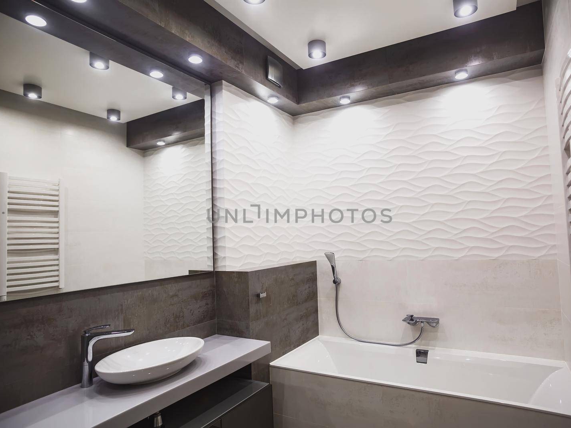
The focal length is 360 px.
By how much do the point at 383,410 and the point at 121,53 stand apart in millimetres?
2551

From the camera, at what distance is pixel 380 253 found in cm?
295

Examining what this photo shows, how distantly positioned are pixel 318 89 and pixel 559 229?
2.03 metres

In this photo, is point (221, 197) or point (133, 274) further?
point (221, 197)

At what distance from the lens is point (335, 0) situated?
2209mm

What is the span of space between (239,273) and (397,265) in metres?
1.29

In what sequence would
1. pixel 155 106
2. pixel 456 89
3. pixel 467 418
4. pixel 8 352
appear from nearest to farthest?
pixel 8 352
pixel 467 418
pixel 155 106
pixel 456 89

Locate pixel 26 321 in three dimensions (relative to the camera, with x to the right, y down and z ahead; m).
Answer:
(-1.12, 0.47, 1.60)

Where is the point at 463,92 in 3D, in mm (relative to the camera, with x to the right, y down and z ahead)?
(1350, -922, 2688)

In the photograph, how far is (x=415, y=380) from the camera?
99.6 inches

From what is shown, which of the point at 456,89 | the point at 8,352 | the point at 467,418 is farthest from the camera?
the point at 456,89

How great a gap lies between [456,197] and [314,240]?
124 cm

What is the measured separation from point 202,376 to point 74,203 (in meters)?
1.06

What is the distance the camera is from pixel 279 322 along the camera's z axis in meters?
2.65

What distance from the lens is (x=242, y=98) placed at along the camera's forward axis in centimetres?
277

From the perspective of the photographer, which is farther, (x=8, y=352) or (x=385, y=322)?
(x=385, y=322)

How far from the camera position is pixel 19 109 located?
1.65 metres

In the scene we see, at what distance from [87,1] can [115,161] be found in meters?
0.77

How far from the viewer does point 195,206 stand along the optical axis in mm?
2471

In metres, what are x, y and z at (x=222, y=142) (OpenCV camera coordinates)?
(-0.44, -0.50, 2.55)

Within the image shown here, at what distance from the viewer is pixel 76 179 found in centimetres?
183

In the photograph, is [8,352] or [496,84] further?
[496,84]

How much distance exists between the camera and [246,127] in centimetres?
278
